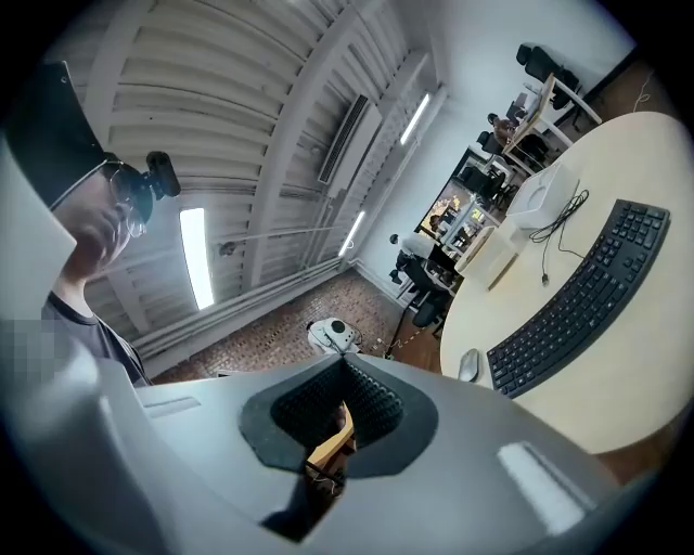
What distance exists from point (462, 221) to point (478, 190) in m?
1.61

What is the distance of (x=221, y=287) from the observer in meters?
2.19

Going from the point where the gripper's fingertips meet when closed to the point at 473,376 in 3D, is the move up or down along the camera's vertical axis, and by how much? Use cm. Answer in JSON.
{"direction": "down", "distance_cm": 17.9}

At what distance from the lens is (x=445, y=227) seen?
7.353ft

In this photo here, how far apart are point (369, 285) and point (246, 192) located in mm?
4082

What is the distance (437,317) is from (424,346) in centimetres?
60.2

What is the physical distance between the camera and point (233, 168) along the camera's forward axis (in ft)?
4.37

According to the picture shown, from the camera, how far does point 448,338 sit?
52.1 cm

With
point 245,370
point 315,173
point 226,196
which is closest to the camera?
point 226,196

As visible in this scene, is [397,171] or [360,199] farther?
[360,199]

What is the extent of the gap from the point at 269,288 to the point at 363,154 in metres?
2.85

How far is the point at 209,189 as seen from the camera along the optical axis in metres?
1.26

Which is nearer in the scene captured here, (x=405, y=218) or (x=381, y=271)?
(x=405, y=218)

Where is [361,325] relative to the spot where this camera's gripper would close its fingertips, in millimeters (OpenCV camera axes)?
(360, 1118, 3432)

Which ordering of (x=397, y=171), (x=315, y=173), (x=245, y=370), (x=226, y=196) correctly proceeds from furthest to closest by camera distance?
1. (x=397, y=171)
2. (x=315, y=173)
3. (x=245, y=370)
4. (x=226, y=196)

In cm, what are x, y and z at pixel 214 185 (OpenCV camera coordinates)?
(-133.8, -89.0, 128.0)

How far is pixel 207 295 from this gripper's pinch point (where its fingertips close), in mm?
1914

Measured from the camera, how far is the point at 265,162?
1.53 meters

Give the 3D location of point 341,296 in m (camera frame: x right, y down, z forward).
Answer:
(-0.118, 0.577, 4.028)

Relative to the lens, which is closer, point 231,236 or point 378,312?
point 231,236

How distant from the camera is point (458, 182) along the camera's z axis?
342.0 centimetres

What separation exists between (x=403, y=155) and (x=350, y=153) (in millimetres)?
1981

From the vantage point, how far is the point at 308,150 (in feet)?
6.21

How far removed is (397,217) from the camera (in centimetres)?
433.0

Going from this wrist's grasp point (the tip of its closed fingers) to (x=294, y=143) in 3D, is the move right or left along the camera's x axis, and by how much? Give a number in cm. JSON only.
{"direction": "left", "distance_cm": 53.6}

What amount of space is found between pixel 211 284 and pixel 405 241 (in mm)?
3142

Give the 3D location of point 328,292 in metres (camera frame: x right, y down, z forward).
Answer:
(-0.431, 0.458, 3.931)
